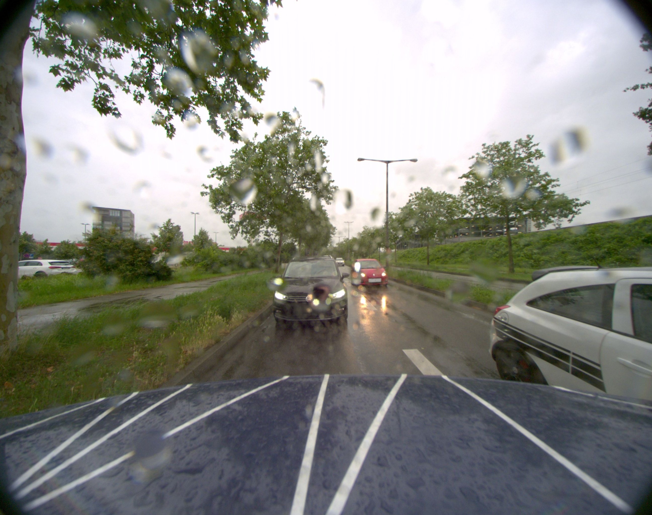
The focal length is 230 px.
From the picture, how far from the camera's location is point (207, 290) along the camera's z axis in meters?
12.2

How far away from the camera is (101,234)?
503 inches

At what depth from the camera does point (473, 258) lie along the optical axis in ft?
139

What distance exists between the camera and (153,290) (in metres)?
12.6

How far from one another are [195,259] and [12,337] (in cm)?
2153

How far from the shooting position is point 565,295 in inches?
83.5

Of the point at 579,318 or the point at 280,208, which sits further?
the point at 280,208

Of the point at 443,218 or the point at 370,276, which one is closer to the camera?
the point at 370,276

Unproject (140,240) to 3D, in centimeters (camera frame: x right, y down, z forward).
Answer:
(-1120, -119, 1372)

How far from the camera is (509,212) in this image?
1818 cm

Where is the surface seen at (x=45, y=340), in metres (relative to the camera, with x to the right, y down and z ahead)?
(-3.94, 1.12, 3.20)

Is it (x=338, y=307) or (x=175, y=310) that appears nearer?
(x=338, y=307)

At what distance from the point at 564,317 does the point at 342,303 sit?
3.67 meters

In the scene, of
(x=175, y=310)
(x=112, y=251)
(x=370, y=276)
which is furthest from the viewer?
(x=112, y=251)

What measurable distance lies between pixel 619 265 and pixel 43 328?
34705 millimetres

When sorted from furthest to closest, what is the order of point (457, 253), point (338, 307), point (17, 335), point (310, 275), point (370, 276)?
1. point (457, 253)
2. point (370, 276)
3. point (310, 275)
4. point (338, 307)
5. point (17, 335)

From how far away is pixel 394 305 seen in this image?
7.71 m

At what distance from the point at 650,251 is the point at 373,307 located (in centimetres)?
2920

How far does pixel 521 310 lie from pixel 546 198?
20.9 m

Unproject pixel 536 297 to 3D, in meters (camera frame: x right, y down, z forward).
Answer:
(2.17, 0.39, 2.37)

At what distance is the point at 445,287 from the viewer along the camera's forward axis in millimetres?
9601

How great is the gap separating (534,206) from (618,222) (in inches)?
825

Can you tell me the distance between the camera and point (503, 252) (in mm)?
36581
